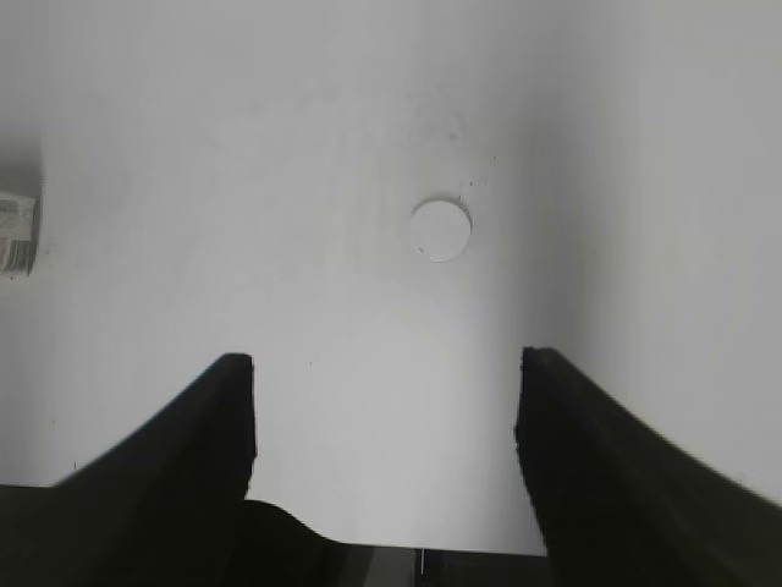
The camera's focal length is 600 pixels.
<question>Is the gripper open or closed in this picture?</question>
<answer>The gripper is open.</answer>
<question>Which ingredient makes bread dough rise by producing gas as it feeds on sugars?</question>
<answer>Yeast</answer>
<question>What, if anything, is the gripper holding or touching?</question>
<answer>The gripper doesn't appear to be holding anything.</answer>
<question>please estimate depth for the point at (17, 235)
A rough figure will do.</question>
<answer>I'd say 39 cm.</answer>
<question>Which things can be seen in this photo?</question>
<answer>A small white disc, part of a pale object with a printed label at the left edge, a pale surface and two dark gripper fingers.</answer>
